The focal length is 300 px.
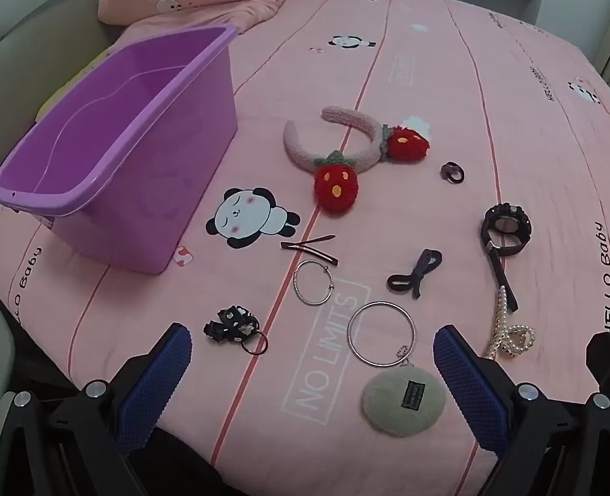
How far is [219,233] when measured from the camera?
1.249ft

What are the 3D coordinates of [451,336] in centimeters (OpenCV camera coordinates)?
(5.4, 3.3, 9.9)

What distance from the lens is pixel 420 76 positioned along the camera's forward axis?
21.64 inches

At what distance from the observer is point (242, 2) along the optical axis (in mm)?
734

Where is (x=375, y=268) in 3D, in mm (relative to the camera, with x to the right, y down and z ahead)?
(81, 23, 338)

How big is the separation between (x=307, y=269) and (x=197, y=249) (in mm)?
145

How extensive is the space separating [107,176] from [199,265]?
179mm

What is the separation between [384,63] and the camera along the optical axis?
23.04 inches

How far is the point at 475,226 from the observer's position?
1.162ft

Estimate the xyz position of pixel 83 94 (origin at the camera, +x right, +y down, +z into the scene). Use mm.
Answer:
(-357, -241, 340)

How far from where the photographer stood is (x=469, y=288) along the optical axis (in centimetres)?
31.4

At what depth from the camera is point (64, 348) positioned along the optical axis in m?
0.306

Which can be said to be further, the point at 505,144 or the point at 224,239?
the point at 505,144

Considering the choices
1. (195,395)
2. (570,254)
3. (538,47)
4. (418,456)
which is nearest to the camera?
(418,456)

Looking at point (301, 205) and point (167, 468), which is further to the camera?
point (301, 205)

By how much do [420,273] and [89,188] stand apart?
332 millimetres

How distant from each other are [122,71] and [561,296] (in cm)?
77.5

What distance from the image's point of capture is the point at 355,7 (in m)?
0.839

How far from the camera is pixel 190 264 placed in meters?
0.361

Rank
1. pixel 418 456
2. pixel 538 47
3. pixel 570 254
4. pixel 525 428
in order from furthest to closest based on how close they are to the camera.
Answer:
1. pixel 538 47
2. pixel 570 254
3. pixel 418 456
4. pixel 525 428

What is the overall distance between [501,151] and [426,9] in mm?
880

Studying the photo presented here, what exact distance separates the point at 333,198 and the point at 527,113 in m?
0.522
